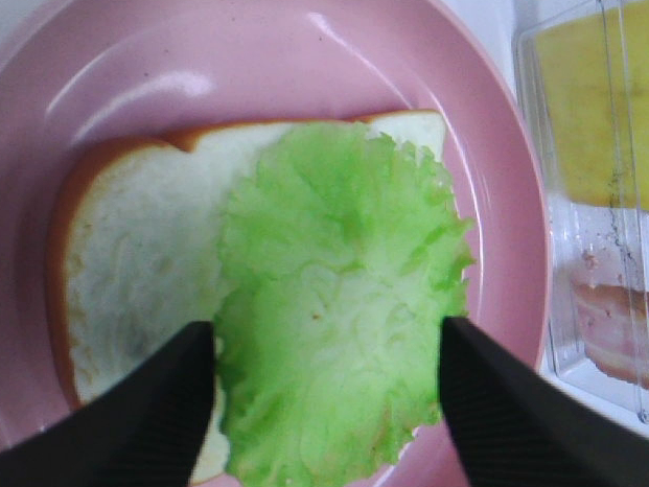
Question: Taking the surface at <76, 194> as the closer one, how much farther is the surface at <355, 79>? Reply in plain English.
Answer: Compared with the surface at <76, 194>, the surface at <355, 79> is farther from the lens by 5.9 cm.

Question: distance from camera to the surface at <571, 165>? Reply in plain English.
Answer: The camera is separated from the surface at <571, 165> by 23.6 cm.

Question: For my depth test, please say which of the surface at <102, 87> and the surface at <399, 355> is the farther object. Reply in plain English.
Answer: Seen from the camera, of the surface at <102, 87> and the surface at <399, 355> the further one is the surface at <399, 355>.

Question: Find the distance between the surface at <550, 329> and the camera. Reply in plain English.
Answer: The camera sees the surface at <550, 329> at a depth of 26.6 cm.

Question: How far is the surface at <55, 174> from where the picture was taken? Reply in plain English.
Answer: The picture puts the surface at <55, 174> at a depth of 13.1 cm.

